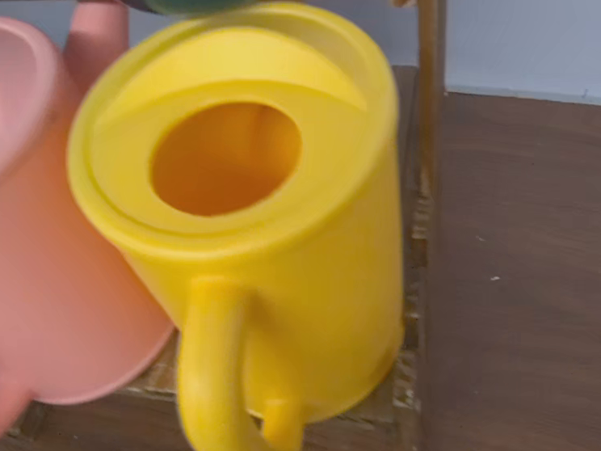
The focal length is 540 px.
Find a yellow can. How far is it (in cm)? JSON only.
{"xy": [233, 133], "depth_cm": 16.4}
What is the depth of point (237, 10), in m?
0.171
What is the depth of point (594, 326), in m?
0.386
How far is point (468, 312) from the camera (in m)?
0.406
